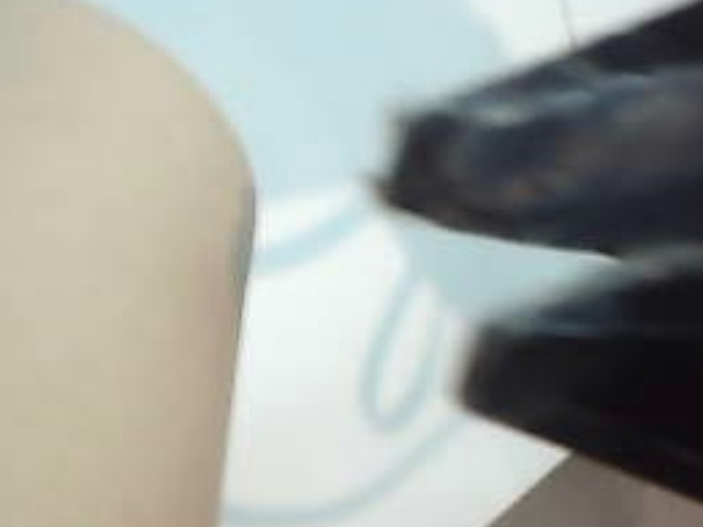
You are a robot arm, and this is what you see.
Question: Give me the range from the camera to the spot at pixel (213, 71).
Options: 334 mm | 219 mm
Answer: 334 mm

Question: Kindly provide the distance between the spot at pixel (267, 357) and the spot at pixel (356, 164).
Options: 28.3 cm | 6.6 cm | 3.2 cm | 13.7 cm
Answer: 6.6 cm

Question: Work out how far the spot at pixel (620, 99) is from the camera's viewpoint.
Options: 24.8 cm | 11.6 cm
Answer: 11.6 cm

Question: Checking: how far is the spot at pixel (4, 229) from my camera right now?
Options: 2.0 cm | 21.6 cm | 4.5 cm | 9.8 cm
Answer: 9.8 cm

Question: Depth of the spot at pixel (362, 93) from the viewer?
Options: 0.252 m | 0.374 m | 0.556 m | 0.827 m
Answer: 0.374 m

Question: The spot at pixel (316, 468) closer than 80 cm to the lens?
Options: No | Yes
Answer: Yes

